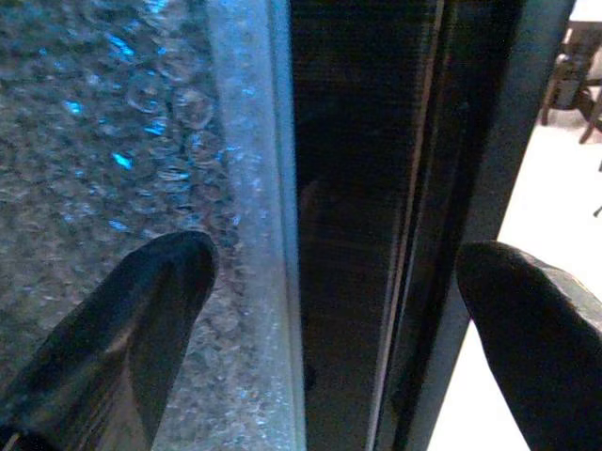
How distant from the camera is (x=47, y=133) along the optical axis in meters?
0.09

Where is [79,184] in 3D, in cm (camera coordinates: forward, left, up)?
(9.7, 5.8, 1.0)

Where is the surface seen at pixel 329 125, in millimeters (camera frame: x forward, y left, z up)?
(97, -7, 25)

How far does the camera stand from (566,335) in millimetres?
63

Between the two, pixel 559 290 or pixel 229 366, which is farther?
pixel 229 366

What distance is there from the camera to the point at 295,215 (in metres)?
0.11

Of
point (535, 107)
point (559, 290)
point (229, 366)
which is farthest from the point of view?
point (229, 366)

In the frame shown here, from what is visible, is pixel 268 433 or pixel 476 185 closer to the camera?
pixel 476 185

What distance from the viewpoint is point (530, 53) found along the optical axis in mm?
92

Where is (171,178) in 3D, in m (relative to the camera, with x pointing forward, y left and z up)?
(0.096, 0.033, 0.011)

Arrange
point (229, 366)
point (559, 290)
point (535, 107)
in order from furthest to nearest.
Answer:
point (229, 366)
point (535, 107)
point (559, 290)

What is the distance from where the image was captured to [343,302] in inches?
5.12

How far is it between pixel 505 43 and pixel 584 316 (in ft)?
0.22

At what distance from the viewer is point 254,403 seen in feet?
0.50

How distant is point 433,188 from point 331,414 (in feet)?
0.38

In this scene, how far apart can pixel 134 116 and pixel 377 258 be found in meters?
0.08

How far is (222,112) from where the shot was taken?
9.2 cm

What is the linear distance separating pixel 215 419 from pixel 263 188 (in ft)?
0.35

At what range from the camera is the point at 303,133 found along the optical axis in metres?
0.10

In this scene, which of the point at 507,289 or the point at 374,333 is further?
the point at 374,333

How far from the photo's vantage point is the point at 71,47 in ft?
0.26

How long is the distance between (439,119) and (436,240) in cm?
4.0

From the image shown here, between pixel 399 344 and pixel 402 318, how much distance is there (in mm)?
17
